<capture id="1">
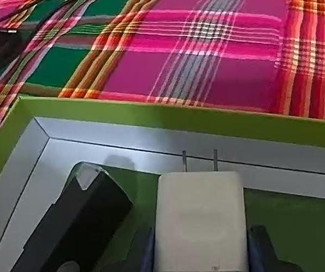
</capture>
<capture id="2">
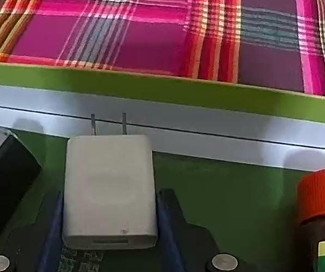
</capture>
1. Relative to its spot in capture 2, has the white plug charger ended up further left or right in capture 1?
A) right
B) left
A) right
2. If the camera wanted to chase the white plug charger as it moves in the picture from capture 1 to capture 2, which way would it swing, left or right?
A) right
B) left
B) left
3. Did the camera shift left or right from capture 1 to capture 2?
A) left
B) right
B) right
